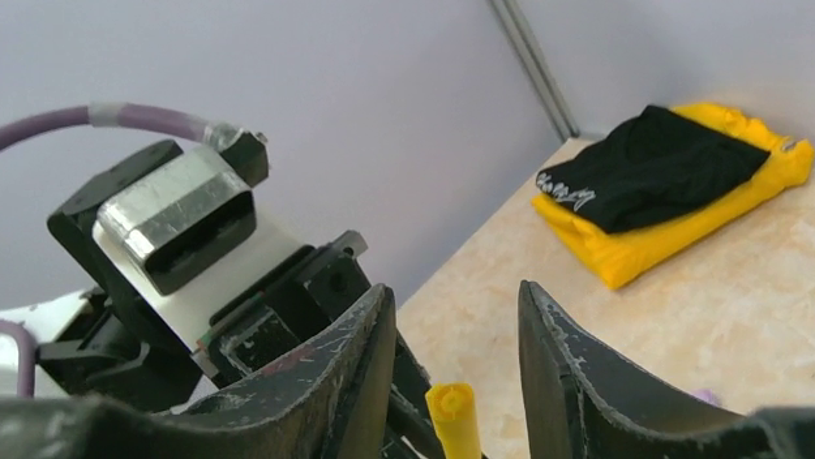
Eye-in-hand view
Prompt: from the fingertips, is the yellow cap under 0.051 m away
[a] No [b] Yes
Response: b

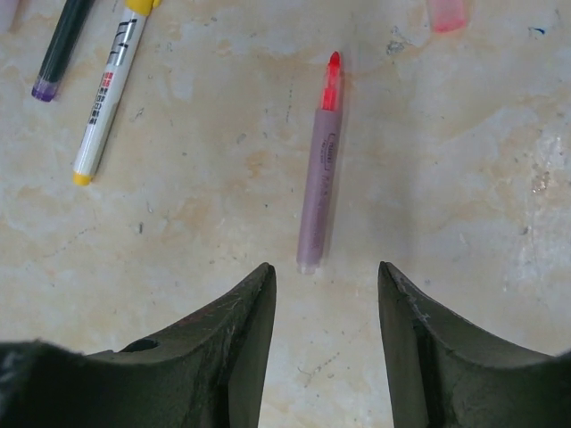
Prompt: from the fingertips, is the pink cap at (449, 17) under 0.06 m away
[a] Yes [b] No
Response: b

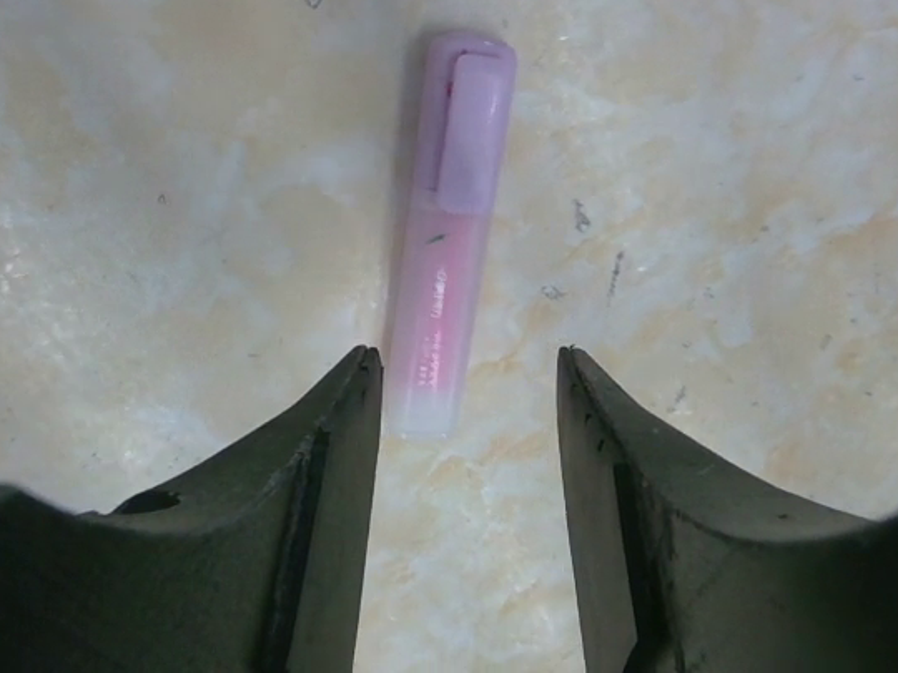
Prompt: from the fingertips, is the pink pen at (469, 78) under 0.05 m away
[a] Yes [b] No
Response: b

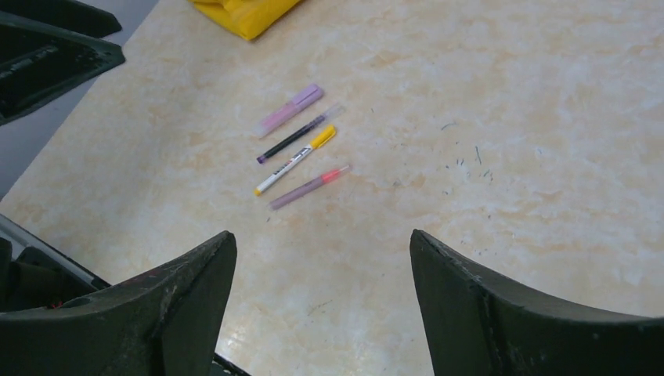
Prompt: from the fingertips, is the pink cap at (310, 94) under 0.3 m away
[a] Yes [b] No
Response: b

